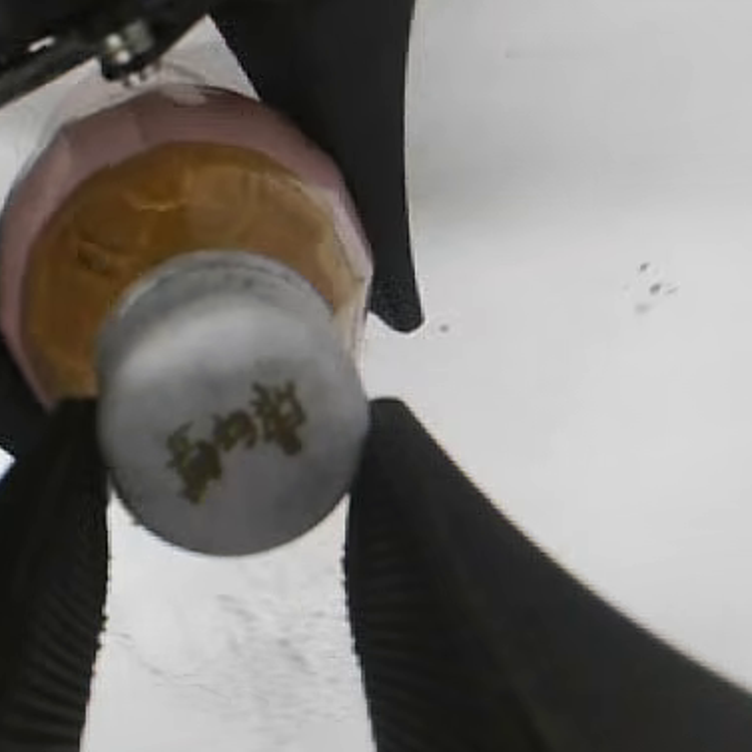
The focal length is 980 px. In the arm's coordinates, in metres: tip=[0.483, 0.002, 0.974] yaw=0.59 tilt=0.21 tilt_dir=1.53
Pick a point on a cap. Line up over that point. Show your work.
Cap: pixel (232, 403)
Where the gripper would land: (232, 476)
Offset right in the image ≈ -0.004 m
Offset up in the image ≈ 0.018 m
Image right, in the arm's axes = (cos(yaw), sin(yaw)) = (cos(0.59), sin(0.59)) = (0.831, 0.556)
Image up, in the arm's axes = (-sin(yaw), cos(yaw)) = (-0.556, 0.831)
Move = offset right × image right + offset up × image up = -0.004 × (0.831, 0.556) + 0.018 × (-0.556, 0.831) = (-0.013, 0.013) m
New position = tip + move = (0.483, 0.002) + (-0.013, 0.013) = (0.470, 0.015) m
Distance to move = √((-0.013)² + 0.013²) = 0.018 m
Lined up before moving (within 0.02 m)? 0.018 < 0.02, so yes
